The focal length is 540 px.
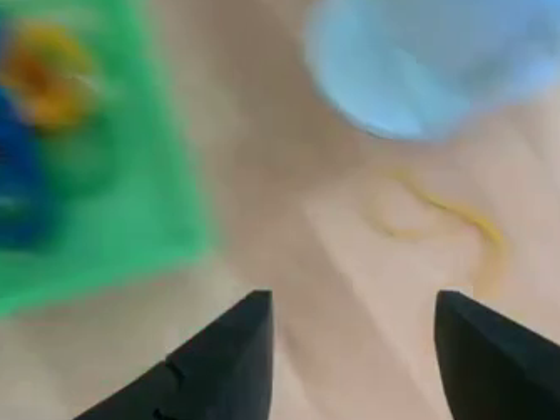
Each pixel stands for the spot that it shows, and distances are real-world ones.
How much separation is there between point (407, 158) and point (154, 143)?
136 millimetres

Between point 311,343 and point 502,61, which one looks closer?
point 502,61

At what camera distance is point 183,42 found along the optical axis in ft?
0.99

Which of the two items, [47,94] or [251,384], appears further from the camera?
[47,94]

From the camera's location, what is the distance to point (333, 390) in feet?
0.84

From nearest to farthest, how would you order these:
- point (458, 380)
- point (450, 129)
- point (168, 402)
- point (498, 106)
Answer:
point (168, 402) → point (458, 380) → point (450, 129) → point (498, 106)

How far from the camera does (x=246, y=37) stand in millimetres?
310

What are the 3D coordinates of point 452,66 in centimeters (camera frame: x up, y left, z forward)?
(6.3, -7.5, 23.4)

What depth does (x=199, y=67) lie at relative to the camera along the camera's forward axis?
300 millimetres

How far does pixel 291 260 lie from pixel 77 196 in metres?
0.11

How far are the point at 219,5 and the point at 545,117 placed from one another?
0.21 m

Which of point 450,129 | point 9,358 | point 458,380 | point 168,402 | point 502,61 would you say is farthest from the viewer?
point 450,129

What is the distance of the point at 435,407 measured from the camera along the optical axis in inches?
10.31

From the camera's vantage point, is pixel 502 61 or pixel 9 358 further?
pixel 9 358

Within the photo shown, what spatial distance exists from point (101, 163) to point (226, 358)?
214 mm

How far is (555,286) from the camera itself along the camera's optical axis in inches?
11.49

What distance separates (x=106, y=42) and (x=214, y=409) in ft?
0.86

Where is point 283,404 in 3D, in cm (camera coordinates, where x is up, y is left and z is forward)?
(-9.1, -0.2, 25.2)

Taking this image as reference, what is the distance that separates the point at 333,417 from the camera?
25.4 centimetres

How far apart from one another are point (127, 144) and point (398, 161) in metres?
0.14

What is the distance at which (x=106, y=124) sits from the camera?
10.82 inches

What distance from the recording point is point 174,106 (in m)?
0.29

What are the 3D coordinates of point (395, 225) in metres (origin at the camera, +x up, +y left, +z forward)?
(-0.008, -0.062, 0.289)
